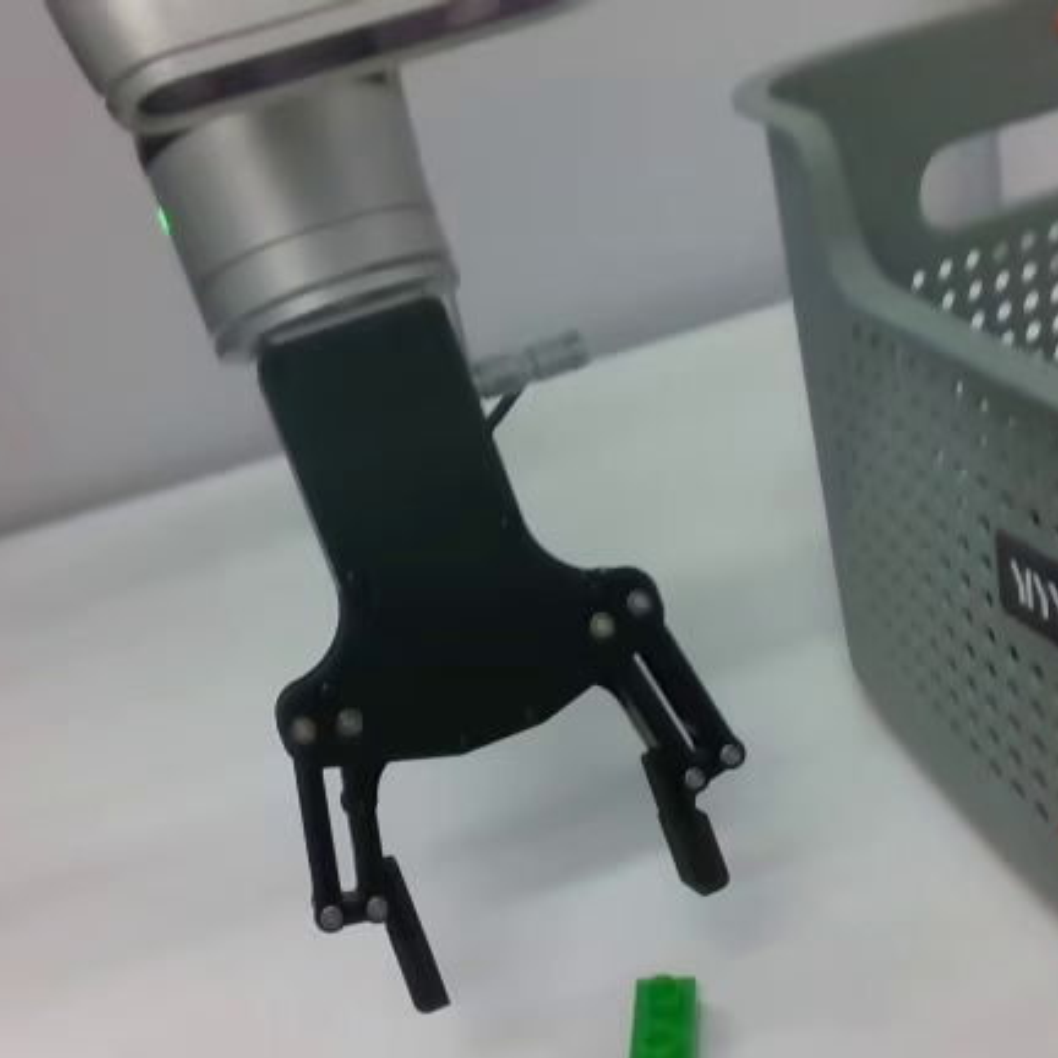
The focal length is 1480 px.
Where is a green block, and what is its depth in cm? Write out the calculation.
Position in the image: (667, 1002)
Opposite edges: (633, 1037), (696, 1037)
Size in pixels = 696 - 633 = 63 px
Physical size ~ 1.6 cm
Distance = focal length * physical size / size in pixels = 1480 * 1.6 / 63 = 37.6 cm
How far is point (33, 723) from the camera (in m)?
0.585
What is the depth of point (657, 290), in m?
0.827
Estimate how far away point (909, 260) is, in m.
0.467
